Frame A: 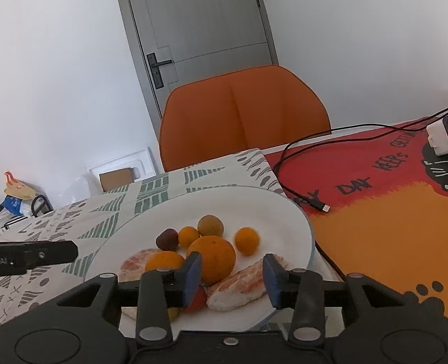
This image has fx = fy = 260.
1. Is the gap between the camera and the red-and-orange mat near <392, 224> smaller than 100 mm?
No
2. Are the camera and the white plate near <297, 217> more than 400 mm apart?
No
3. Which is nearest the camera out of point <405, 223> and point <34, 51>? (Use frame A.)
Point <405, 223>
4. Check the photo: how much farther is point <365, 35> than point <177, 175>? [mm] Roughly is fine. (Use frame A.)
194 mm
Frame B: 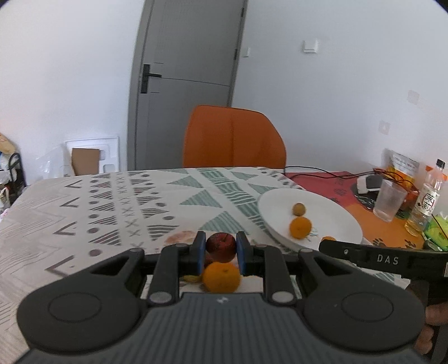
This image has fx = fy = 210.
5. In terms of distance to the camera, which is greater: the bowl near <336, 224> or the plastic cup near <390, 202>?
The plastic cup
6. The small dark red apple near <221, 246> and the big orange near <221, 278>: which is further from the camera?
The big orange
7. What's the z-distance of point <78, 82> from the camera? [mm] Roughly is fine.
1141 mm
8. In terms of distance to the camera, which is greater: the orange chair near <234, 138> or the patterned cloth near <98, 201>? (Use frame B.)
The orange chair
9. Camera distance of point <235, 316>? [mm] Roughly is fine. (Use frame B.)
51 mm
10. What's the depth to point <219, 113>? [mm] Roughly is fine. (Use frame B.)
828 mm
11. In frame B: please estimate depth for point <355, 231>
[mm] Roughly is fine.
317 mm
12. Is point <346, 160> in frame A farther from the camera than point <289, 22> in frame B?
No
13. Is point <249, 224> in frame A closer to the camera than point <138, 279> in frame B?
No
